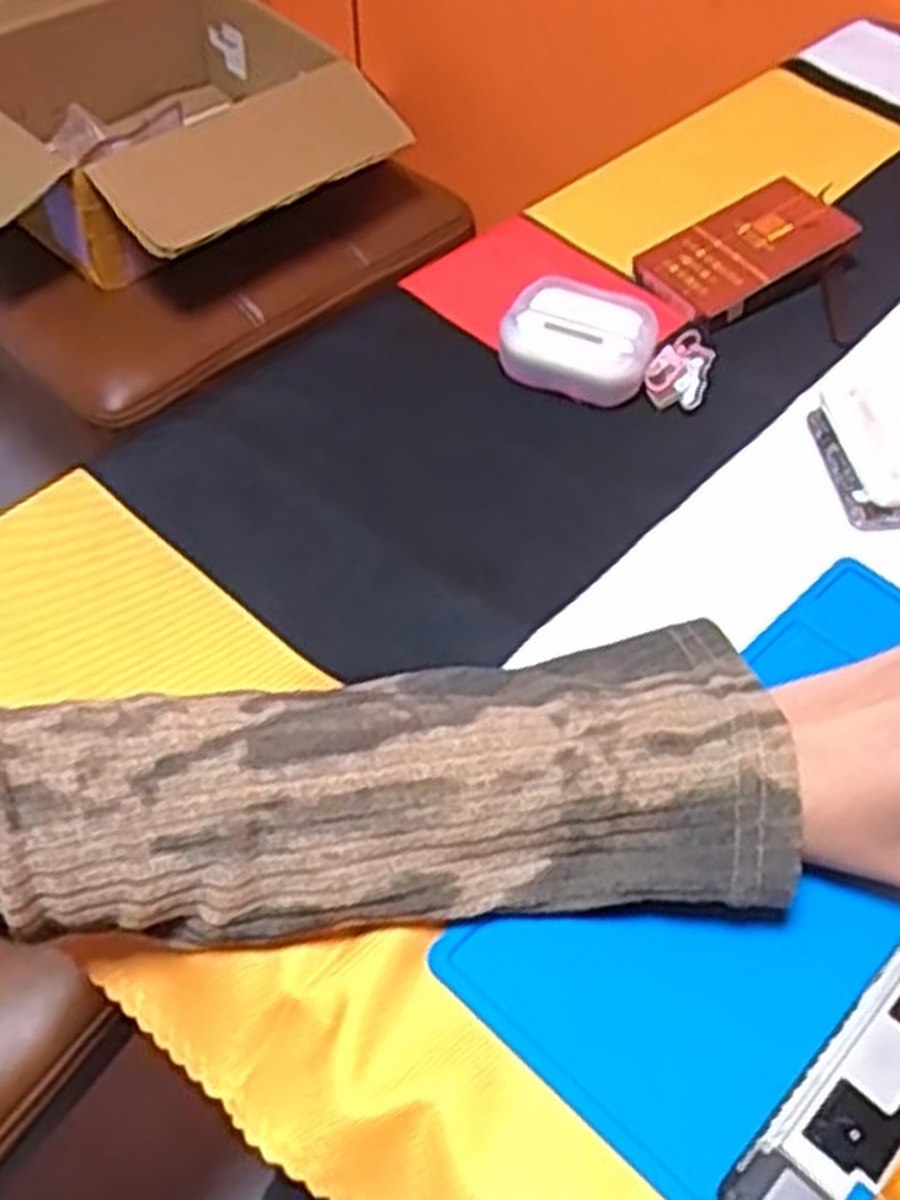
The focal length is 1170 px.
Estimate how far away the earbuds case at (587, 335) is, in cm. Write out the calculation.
Edge pixels: (501, 318), (651, 362)
Physical span ≈ 7.0 cm
Span in pixels = sqrt((651 - 501)^2 + (362 - 318)^2) = 156 px
Depth = focal length * physical span / span in pixels = 1170 * 7.0 / 156 = 52.5 cm
